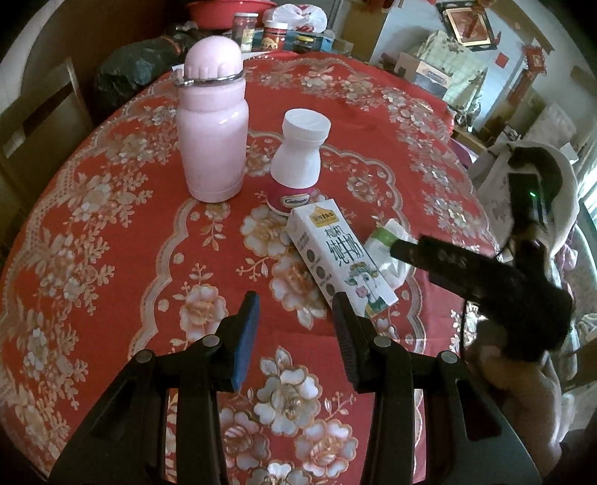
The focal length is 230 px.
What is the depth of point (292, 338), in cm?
18.3
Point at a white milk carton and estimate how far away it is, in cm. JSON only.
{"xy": [338, 263], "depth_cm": 18.4}
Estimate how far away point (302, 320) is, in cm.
19.3
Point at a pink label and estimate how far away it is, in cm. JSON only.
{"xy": [283, 199], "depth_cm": 22.3}
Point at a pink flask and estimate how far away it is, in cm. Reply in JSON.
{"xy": [212, 115], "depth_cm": 15.2}
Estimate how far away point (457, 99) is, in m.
1.755
